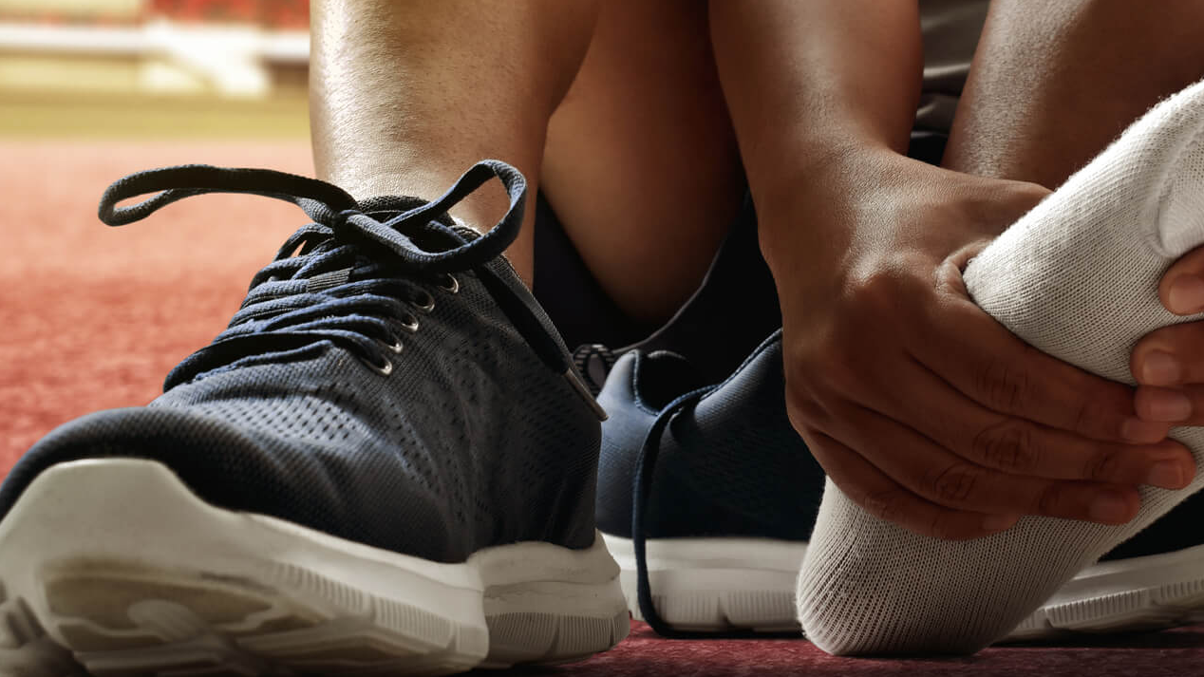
<question>The mesh shoe upper seen at (365, 380) — depth in centimetres?</question>
<answer>77.4</answer>
<question>Length of the straight line joining the white sock seen at (1088, 327) and the navy blue sneaker seen at (769, 490) in centimetres?</question>
<answer>23.7</answer>
<question>Quick one: depth of the black shoelace seen at (346, 266) in centimetres?</question>
<answer>82.6</answer>
<question>Estimate depth: the spot at (624, 65). Give it in centimetres.</question>
<answer>105.7</answer>
<question>Which would the camera see as farther away: the white sock or the navy blue sneaker seen at (769, 490)?</question>
<answer>navy blue sneaker</answer>
<question>Report the depth value at the spot at (1101, 376). Give it in centimetres.</question>
<answer>76.6</answer>
<question>Determine the distance from the black shoelace seen at (346, 266) to the mesh shoe upper seen at (365, 380). Give it in centimetres.</question>
<answer>6.6</answer>
